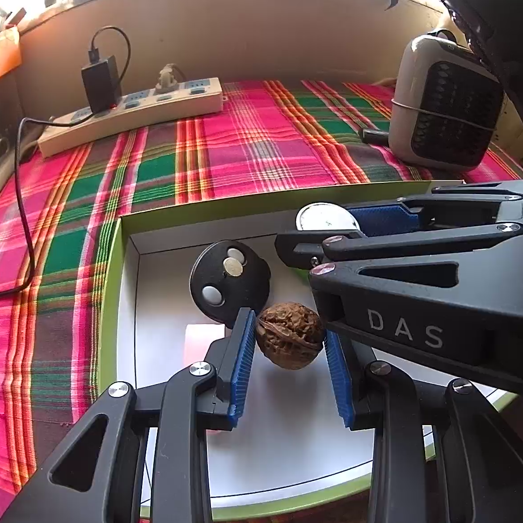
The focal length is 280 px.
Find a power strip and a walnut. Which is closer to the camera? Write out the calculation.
Power strip: at (202, 96), depth ≈ 27.4 cm
Walnut: at (289, 332), depth ≈ 10.8 cm
Compare the depths: 10.8 < 27.4
Closer: walnut
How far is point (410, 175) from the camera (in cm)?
23.9
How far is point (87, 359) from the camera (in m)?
0.11
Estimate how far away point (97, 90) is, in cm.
23.2
